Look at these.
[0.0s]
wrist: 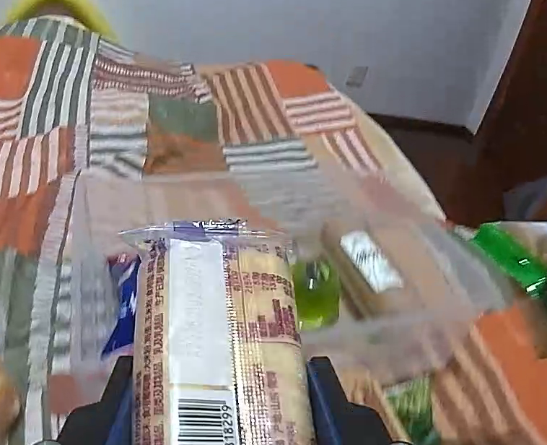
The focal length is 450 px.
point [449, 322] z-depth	300mm.
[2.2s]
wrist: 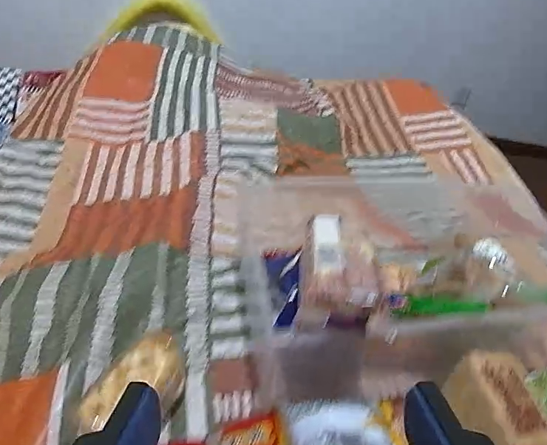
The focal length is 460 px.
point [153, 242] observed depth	372mm.
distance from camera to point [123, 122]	631mm.
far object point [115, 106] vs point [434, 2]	Point [434, 2].
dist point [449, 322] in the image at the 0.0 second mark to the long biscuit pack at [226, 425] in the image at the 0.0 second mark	254mm.
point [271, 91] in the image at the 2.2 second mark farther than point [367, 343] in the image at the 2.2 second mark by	585mm.
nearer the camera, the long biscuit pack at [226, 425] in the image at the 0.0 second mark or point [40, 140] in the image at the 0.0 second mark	The long biscuit pack at [226, 425] in the image at the 0.0 second mark.
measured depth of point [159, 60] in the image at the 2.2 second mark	746mm.
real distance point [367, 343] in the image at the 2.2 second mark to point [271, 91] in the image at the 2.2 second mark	661mm.
